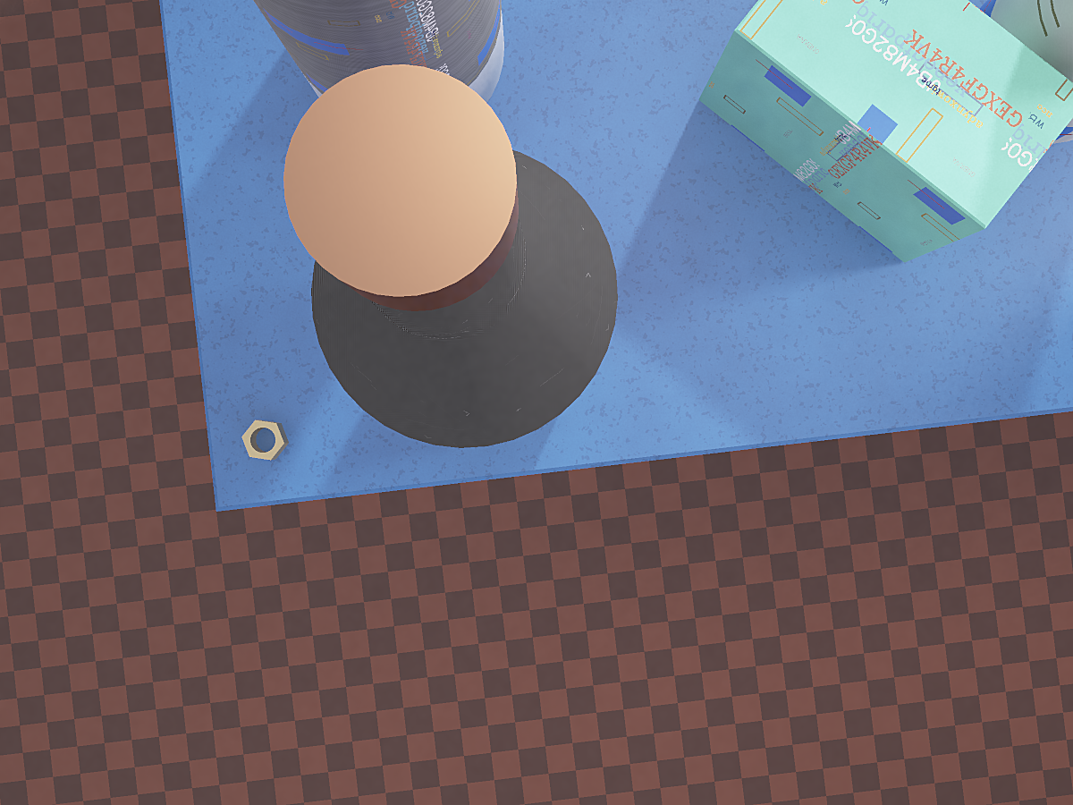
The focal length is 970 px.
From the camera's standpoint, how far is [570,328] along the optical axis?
215mm

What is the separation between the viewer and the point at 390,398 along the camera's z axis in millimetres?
221

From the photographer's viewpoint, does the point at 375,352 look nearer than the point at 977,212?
Yes

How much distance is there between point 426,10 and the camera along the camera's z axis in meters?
0.300

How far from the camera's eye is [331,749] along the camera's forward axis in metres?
1.231

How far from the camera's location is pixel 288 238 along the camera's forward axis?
426 millimetres

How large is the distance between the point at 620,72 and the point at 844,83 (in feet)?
0.368

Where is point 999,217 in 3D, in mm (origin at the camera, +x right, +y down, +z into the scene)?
(204, -82, 427)

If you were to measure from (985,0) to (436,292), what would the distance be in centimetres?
40.4

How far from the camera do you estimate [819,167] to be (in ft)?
1.316

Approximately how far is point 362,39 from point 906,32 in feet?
0.639

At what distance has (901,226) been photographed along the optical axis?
1.298ft

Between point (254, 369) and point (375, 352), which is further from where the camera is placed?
point (254, 369)

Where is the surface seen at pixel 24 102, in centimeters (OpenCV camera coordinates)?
(-65.9, -38.6, 124.3)

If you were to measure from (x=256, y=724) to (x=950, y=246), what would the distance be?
3.545 ft

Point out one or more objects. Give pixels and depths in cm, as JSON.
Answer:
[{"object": "nut", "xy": [252, 443], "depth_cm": 41.9}]

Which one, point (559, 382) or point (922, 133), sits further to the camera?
point (922, 133)

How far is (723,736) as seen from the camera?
4.043ft
